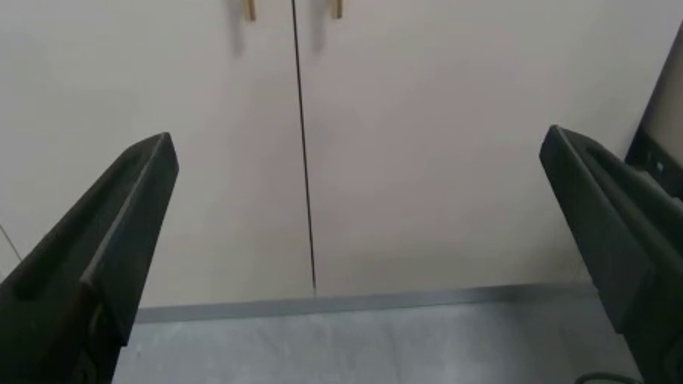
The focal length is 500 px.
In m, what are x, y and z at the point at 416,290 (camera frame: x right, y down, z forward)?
(0.113, 0.148, 0.763)

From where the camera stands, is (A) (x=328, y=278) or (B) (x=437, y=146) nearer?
(B) (x=437, y=146)

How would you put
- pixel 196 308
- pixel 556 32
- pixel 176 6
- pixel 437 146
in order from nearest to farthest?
pixel 176 6 → pixel 556 32 → pixel 437 146 → pixel 196 308

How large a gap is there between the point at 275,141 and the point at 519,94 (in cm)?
27.8

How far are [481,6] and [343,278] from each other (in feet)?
1.370

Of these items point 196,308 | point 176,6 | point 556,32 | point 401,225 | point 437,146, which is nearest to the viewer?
point 176,6

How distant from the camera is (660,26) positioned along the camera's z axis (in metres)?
0.515

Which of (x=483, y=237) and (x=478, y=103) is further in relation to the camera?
(x=483, y=237)

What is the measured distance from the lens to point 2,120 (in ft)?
1.638

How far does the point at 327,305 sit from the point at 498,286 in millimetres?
280

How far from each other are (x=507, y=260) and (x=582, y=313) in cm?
20.4

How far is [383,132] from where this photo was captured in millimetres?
565

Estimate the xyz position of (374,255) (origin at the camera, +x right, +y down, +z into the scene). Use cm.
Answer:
(4.5, 8.8, 70.3)

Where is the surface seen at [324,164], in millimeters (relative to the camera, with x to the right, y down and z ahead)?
(-21, -33, 586)

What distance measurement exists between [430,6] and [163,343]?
0.640 metres

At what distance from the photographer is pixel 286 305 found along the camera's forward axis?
80.6 cm

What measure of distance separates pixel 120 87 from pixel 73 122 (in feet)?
0.231

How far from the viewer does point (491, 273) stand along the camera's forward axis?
75.6cm

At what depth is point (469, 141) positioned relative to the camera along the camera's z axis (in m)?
0.588

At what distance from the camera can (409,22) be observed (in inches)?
18.92

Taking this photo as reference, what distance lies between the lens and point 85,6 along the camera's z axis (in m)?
0.434

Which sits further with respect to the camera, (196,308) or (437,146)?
(196,308)

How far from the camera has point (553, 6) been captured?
487 mm
